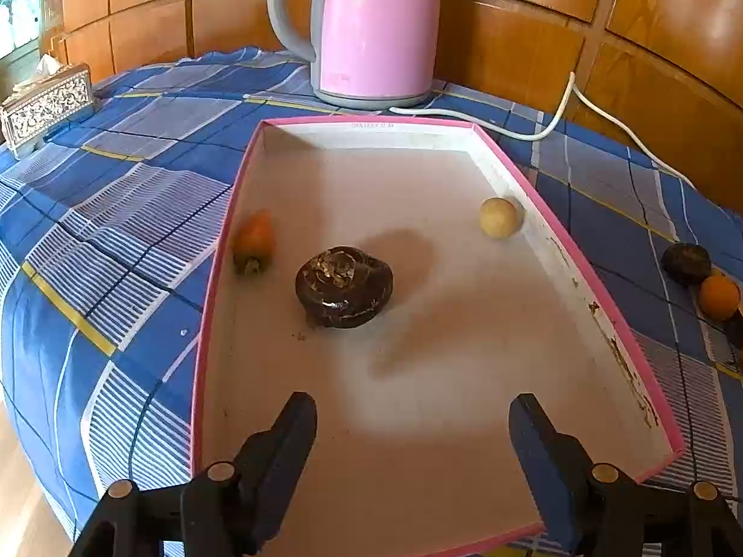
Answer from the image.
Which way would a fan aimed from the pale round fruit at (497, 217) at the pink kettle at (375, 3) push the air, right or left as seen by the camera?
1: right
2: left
2: left

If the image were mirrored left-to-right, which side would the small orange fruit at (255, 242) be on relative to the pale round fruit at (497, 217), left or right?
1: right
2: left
1: right

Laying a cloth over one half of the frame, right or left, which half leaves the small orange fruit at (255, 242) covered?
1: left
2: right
1: left

